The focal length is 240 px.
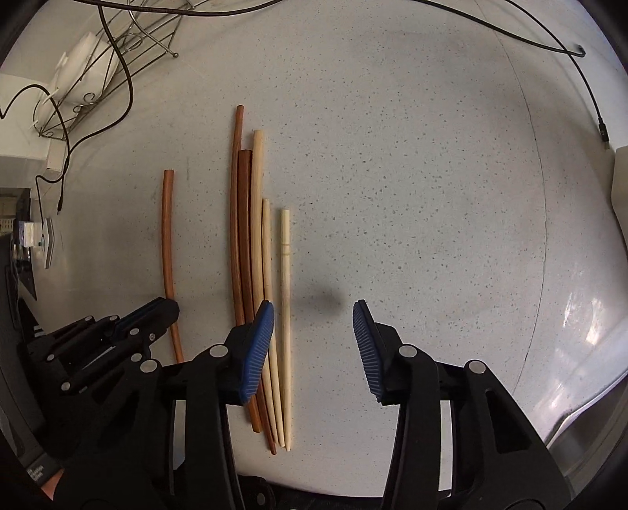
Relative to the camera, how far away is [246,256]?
0.14 metres

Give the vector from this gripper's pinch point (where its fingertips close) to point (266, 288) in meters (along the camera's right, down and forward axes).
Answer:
(-0.029, -0.012, 0.014)

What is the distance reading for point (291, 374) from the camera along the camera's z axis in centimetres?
14.8

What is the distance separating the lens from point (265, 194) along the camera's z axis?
0.464ft

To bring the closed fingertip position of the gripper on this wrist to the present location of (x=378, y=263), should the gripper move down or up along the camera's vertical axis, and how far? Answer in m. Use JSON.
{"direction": "up", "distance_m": 0.028}

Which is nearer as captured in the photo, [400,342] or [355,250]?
[400,342]

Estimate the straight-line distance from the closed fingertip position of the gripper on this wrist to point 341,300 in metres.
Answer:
0.02

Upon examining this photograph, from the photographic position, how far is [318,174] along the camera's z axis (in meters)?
0.13

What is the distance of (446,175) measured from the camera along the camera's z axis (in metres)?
0.12

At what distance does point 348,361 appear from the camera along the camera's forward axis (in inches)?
5.45

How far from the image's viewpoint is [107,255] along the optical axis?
0.19m

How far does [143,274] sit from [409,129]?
231mm

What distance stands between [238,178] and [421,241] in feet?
0.38

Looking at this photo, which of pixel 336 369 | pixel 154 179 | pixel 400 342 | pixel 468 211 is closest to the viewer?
pixel 400 342

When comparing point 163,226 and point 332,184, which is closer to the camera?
point 332,184

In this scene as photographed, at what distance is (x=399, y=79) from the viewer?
0.385ft

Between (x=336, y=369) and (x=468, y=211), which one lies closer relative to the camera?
(x=468, y=211)

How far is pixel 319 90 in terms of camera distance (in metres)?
0.13

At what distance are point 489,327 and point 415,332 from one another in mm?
52

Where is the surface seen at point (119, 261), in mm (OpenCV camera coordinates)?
(-190, 13, 182)

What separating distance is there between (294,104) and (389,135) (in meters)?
0.06

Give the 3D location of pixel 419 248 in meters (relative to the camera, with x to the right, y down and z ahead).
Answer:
(0.060, 0.000, 0.125)

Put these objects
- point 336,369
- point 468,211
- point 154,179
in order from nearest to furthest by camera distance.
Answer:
point 468,211 → point 336,369 → point 154,179

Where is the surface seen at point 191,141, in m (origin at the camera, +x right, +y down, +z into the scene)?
(-0.090, -0.080, 0.152)

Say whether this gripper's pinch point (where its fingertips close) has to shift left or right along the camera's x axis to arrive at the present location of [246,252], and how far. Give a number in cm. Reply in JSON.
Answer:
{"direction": "left", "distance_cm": 4.1}

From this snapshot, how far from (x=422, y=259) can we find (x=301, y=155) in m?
0.09

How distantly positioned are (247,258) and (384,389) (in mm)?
108
